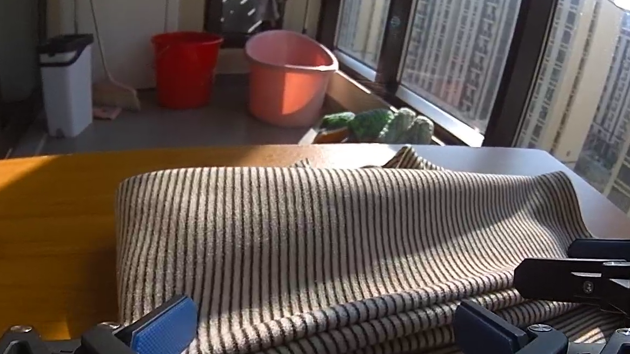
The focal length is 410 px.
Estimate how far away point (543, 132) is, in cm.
104.4
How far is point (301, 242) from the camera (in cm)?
16.5
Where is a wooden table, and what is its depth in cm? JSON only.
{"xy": [30, 238], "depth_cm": 19.8}
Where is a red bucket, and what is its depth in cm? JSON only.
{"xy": [185, 66], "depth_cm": 166.3}
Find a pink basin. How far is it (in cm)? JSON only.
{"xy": [289, 75], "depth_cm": 160.6}
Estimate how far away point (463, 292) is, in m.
0.16
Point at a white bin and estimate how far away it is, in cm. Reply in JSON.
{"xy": [66, 86], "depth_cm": 126.9}
